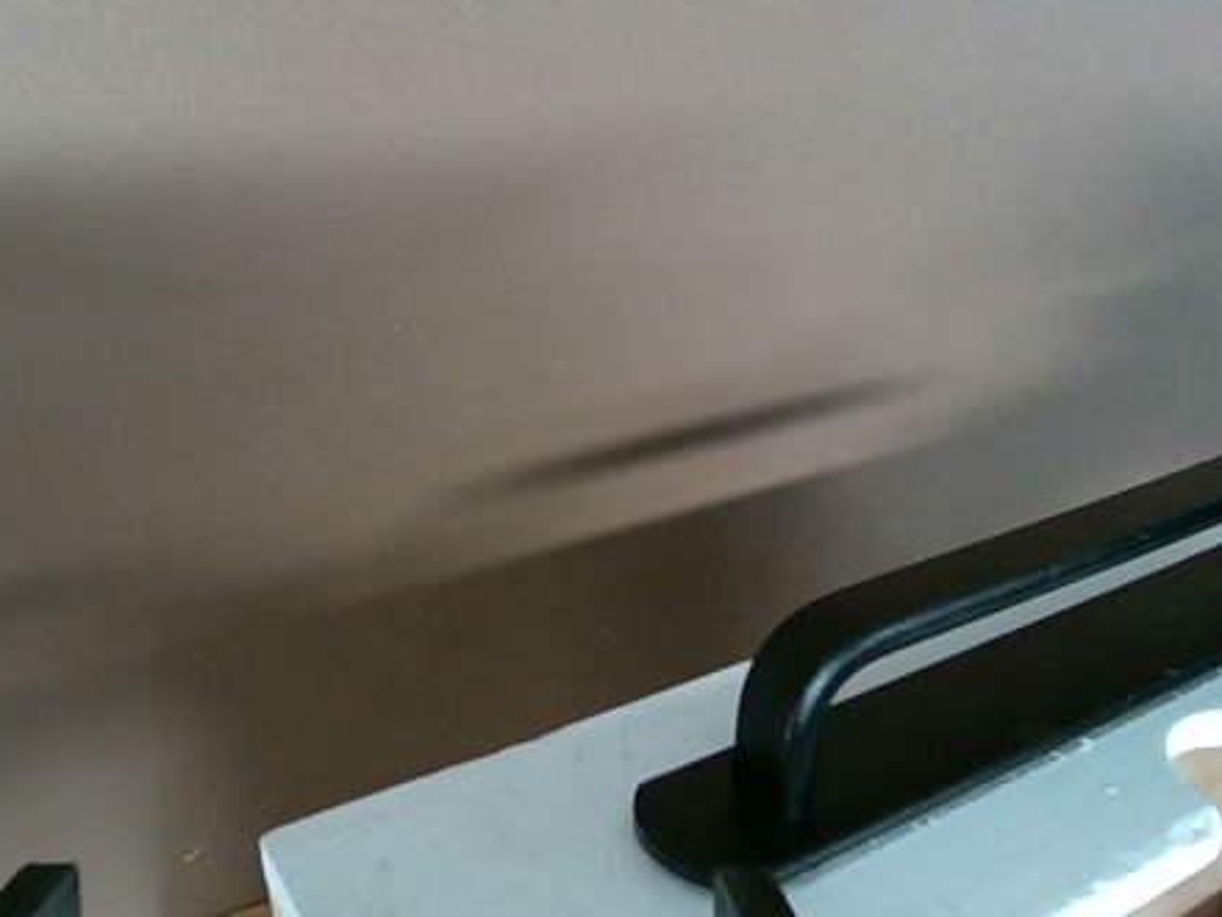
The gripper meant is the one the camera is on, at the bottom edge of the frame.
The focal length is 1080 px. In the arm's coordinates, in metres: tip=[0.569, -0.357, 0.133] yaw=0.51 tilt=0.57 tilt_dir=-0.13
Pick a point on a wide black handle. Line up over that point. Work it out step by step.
Wide black handle: pixel (815, 776)
Spot straight below the gripper: (178, 532)
Error right in the image ≈ 0.082 m
Error up in the image ≈ -0.008 m
Image right, in the arm's axes = (cos(yaw), sin(yaw)) = (cos(0.51), sin(0.51)) = (0.873, 0.488)
Image up, in the arm's axes = (-sin(yaw), cos(yaw)) = (-0.488, 0.873)
Move = error right × image right + error up × image up = 0.082 × (0.873, 0.488) + (-0.008) × (-0.488, 0.873) = (0.075, 0.033) m
Target = tip + move = (0.569, -0.357) + (0.075, 0.033) = (0.644, -0.324) m
Length of the move = √(0.075² + 0.033²) = 0.082 m
Already lined up (within 0.02 m)? 0.082 ≥ 0.02, so no
